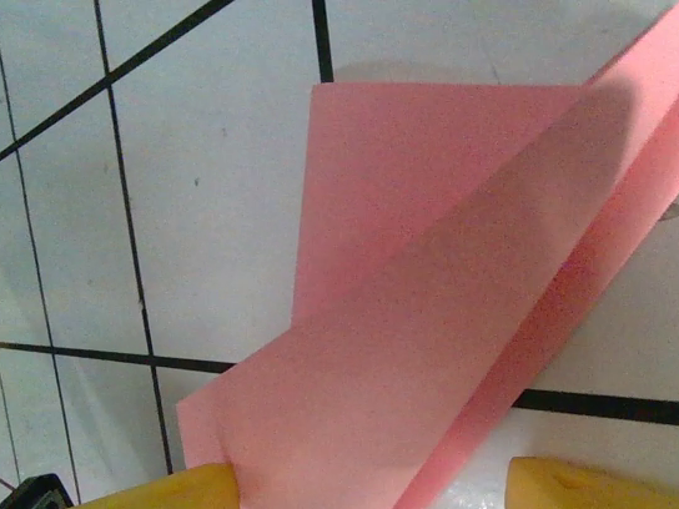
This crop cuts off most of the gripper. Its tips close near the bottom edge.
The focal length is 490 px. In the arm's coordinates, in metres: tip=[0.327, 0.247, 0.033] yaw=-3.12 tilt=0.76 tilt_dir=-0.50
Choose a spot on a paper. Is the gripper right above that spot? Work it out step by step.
Paper: pixel (473, 212)
Going straight down, the gripper lands at: (380, 479)
Error right in the picture ≈ 0.019 m
Error up in the picture ≈ 0.050 m
Picture right, in the arm's axes = (cos(yaw), sin(yaw)) = (cos(-3.12), sin(-3.12)) = (-1.000, -0.022)
Picture up, in the arm's axes = (-sin(yaw), cos(yaw)) = (0.022, -1.000)
Move = error right · picture right + error up · picture up = 0.019 · (-1.000, -0.022) + 0.050 · (0.022, -1.000) = (-0.018, -0.050) m
New position = tip + move = (0.327, 0.247) + (-0.018, -0.050) = (0.309, 0.197) m
Distance to move = √((-0.018)² + (-0.050)²) = 0.053 m
Lined up (within 0.02 m)? 0.053 ≥ 0.02, so no
